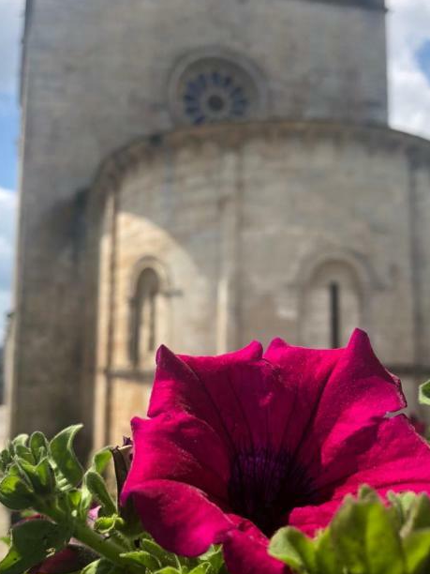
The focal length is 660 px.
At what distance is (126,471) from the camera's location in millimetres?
741

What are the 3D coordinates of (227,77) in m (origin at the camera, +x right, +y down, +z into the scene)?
(0.34, -5.78, 18.14)

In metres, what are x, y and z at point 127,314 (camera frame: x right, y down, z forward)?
(-1.68, 0.53, 12.79)

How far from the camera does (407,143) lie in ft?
37.8

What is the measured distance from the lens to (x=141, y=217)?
493 inches

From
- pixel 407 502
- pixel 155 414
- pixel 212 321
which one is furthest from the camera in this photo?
pixel 212 321

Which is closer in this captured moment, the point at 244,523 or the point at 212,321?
the point at 244,523

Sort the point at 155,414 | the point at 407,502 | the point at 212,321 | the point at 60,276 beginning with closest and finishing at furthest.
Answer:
the point at 407,502
the point at 155,414
the point at 212,321
the point at 60,276

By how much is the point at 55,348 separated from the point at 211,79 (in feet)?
27.3

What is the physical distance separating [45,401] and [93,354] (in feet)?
6.44

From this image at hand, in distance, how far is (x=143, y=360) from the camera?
493 inches

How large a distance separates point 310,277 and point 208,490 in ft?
34.6

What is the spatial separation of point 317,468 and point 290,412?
67 millimetres

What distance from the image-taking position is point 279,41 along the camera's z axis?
716 inches

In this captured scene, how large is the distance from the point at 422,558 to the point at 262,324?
1047 centimetres

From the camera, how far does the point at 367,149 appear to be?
11389 millimetres

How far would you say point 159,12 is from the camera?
17.4 m

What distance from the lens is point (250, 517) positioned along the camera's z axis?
2.16ft

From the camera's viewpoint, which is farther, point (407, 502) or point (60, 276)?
point (60, 276)

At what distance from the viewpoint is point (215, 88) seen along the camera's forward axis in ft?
58.6

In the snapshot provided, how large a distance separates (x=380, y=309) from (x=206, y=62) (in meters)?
9.88

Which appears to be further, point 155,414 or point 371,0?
point 371,0

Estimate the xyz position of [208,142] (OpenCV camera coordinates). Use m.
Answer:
(-0.12, -2.54, 11.58)
